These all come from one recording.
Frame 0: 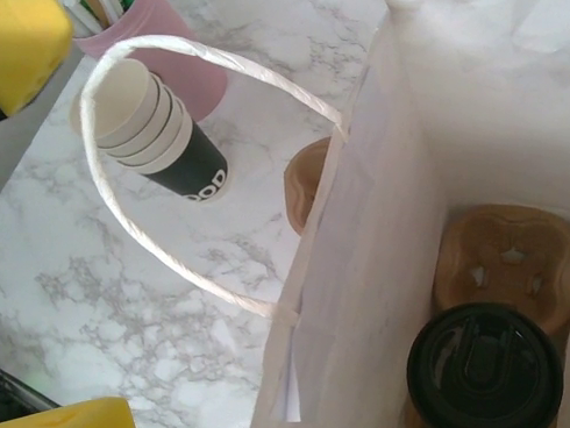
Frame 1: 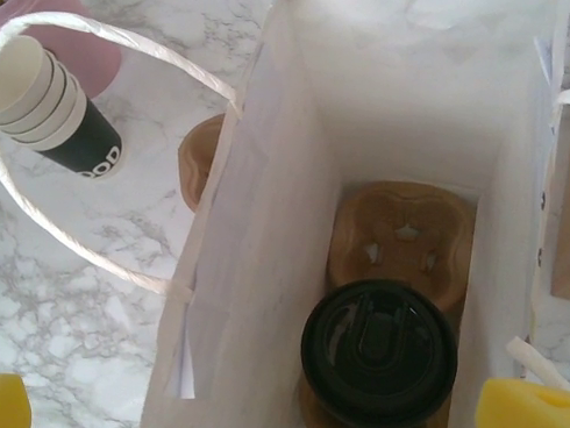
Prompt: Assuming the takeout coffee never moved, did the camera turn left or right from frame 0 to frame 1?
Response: right

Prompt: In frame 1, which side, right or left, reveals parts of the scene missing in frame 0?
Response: right

